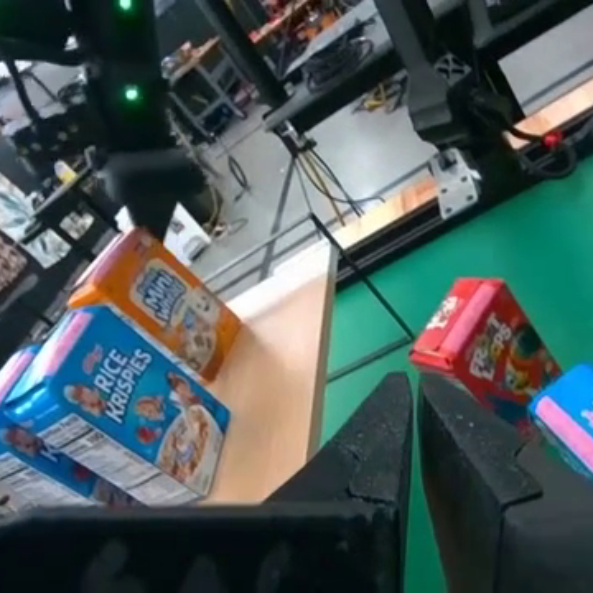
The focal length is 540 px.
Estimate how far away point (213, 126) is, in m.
5.565
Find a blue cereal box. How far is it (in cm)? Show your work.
Location: (106, 401)
Opposite edges: (40, 352), (216, 465)
Apparent span = √((216 − 40)² + (465 − 352)²) = 209 px
Actual span ≈ 12.9 cm
Depth = focal length × actual span / apparent span = 540 × 12.9 / 209 = 33.3 cm
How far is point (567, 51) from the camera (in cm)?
294.1
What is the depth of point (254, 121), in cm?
550.1
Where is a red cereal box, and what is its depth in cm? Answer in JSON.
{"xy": [480, 345], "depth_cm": 34.6}
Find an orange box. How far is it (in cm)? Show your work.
Location: (135, 280)
Opposite edges: (93, 261), (235, 339)
Apparent span = √((235 − 93)² + (339 − 261)²) = 162 px
Actual span ≈ 13.1 cm
Depth = focal length × actual span / apparent span = 540 × 13.1 / 162 = 43.7 cm
